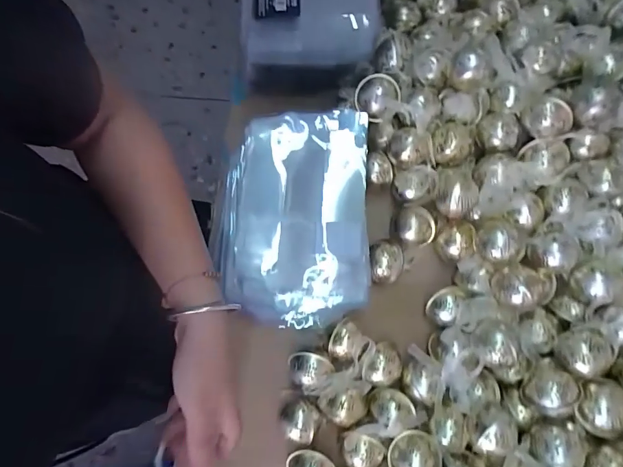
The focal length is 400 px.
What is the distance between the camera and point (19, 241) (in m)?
0.466

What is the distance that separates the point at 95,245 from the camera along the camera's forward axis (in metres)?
0.498

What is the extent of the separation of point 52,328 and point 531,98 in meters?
0.653

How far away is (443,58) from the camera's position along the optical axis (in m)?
0.552

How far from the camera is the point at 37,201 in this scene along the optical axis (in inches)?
18.17

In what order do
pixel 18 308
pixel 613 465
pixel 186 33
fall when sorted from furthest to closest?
pixel 186 33
pixel 18 308
pixel 613 465

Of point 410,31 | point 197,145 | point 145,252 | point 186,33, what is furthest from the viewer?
point 186,33

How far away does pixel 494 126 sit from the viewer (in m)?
0.521

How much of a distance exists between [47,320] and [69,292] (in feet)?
0.127

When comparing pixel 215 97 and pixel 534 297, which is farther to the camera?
pixel 215 97

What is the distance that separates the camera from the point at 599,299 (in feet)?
1.568

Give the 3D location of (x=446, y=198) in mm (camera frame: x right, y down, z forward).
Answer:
(174, -45, 518)

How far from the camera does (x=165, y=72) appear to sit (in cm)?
164.6

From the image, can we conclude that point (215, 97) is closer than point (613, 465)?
No

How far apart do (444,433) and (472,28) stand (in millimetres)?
533

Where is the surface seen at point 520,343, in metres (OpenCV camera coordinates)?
(0.253, 0.133, 0.486)

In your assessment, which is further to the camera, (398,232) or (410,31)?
(410,31)

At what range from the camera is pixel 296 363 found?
19.72 inches

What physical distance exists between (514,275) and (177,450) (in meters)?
0.410

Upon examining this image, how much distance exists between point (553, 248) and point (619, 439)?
0.225m

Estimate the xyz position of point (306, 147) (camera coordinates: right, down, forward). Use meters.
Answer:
(-0.006, -0.114, 0.535)

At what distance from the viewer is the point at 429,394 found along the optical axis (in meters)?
0.492

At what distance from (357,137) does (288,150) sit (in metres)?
0.103
